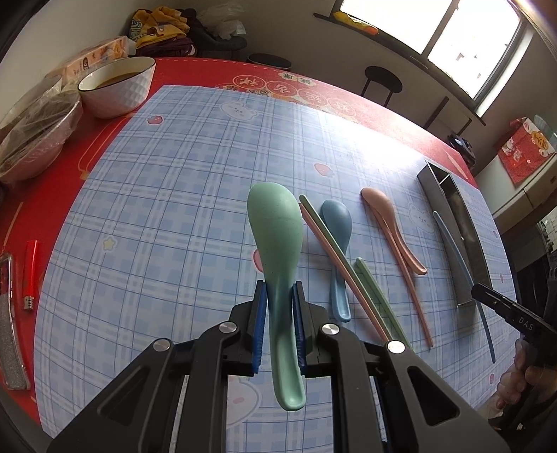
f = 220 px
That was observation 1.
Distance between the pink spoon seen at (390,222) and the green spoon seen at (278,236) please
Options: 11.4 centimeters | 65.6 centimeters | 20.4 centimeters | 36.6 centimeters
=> 20.4 centimeters
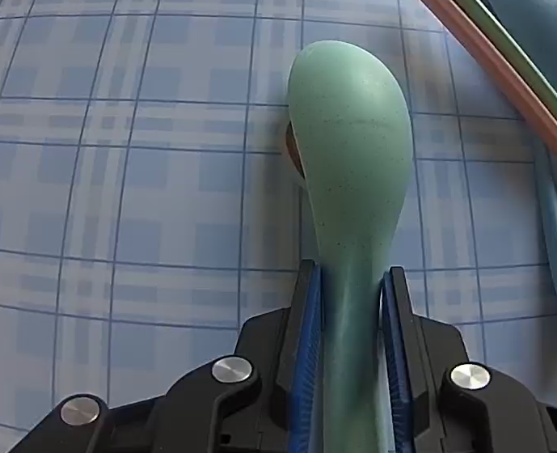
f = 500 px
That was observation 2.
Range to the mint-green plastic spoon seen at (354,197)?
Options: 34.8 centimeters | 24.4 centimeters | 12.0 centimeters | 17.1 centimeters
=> 12.0 centimeters
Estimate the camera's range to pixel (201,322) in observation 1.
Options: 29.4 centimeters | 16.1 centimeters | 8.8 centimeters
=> 16.1 centimeters
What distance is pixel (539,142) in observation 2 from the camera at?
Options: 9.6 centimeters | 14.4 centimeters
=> 14.4 centimeters
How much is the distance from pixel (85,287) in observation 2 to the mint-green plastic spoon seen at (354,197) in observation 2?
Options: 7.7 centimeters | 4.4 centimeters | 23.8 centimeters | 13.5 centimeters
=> 7.7 centimeters
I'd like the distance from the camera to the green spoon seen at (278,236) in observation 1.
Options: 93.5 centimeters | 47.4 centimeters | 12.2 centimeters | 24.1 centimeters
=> 12.2 centimeters
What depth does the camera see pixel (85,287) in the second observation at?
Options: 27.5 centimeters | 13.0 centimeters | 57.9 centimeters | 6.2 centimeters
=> 13.0 centimeters
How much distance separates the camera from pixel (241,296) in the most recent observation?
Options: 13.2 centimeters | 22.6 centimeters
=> 13.2 centimeters
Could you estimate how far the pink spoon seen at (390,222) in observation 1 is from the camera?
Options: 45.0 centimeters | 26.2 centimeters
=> 26.2 centimeters
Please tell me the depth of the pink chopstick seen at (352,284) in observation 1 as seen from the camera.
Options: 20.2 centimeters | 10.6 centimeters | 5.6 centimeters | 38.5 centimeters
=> 20.2 centimeters
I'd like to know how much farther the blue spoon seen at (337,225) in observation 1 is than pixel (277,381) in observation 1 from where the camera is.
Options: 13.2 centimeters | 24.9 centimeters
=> 13.2 centimeters
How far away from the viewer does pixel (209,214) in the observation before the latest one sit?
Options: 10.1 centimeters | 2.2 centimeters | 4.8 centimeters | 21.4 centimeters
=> 21.4 centimeters
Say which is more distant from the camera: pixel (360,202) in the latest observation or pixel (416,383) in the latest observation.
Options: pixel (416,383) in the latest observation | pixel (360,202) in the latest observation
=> pixel (360,202) in the latest observation
